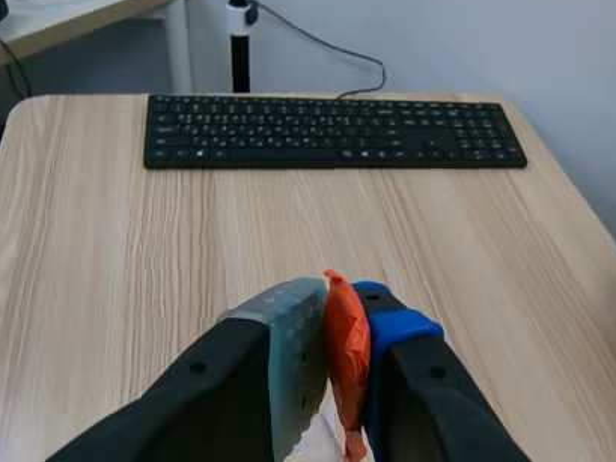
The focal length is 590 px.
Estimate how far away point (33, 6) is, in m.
0.783
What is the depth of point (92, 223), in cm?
52.9
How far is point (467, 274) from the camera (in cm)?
55.6
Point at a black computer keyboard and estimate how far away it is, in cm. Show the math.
Position in the image: (193, 131)
Edge pixels: (146, 131), (512, 131)
Apparent size = 512 - 146 = 366 px
True size ~ 41.4 cm
Distance from the camera = focal length * true size / apparent size = 590 * 41.4 / 366 = 66.7 cm
